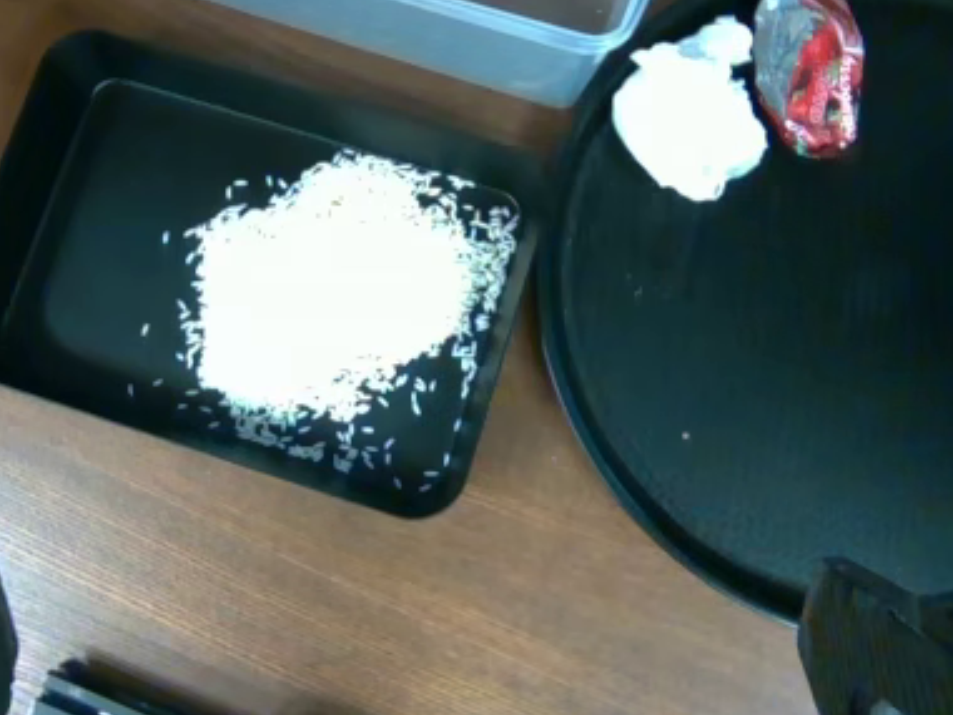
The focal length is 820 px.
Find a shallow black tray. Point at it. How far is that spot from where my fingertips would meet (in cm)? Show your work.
Where the fingertips would meet: pixel (404, 605), depth ≈ 9.5 cm
Shallow black tray: pixel (146, 126), depth ≈ 44.8 cm
Ahead = object depth − fingertip depth = 44.8 − 9.5 = 35.3 cm
Right of the fingertips ≈ -14.6 cm
Down from the fingertips ≈ -13.9 cm
Total distance = √(ahead² + right² + down²) = √(35.3² + (-14.6)² + (-13.9)²) = 40.7 cm
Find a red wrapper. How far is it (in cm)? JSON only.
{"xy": [808, 38], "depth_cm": 40.7}
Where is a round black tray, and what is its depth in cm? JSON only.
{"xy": [848, 352], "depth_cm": 41.9}
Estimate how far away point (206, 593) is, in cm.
40.7
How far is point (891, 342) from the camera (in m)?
0.420
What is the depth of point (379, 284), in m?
0.431
